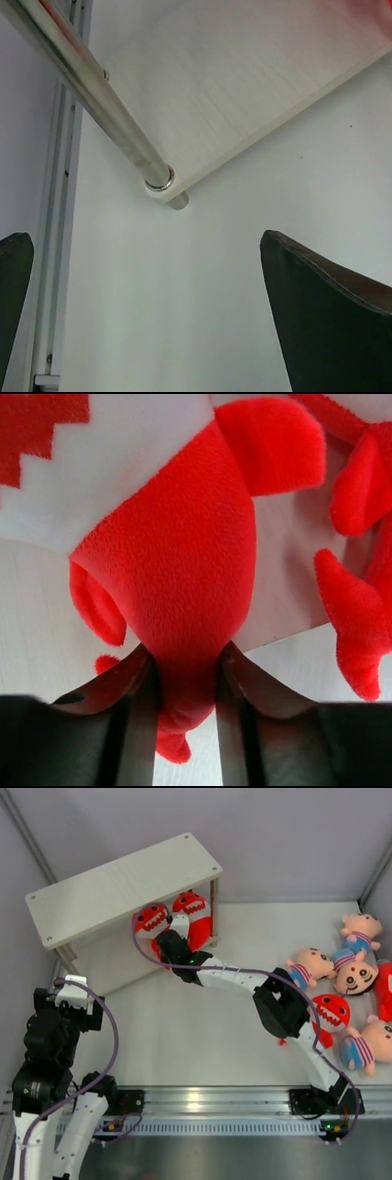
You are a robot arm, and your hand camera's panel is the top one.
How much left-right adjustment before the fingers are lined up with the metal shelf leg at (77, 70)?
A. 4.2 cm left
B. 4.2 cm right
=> A
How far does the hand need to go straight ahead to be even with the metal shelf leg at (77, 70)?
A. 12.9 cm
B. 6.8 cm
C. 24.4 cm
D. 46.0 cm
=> A
